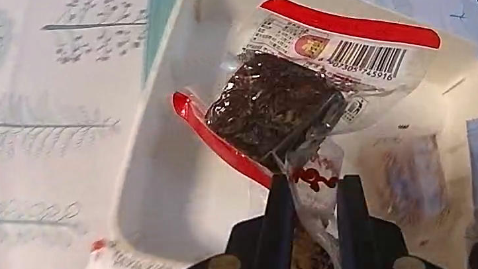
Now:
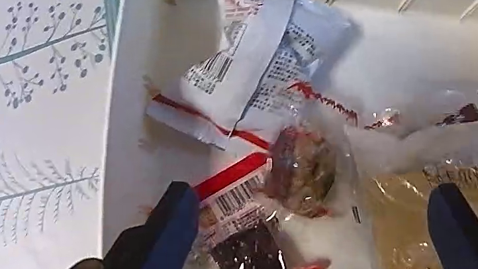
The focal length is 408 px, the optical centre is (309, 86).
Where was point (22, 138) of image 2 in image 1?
[64, 86]
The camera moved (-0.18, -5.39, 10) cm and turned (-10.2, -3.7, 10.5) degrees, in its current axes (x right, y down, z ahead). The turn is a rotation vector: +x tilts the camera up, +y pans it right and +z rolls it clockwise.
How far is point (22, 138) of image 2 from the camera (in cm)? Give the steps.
Match in image 1: (64, 86)
Lens distortion: too large to triangulate
Depth ≈ 22.5 cm
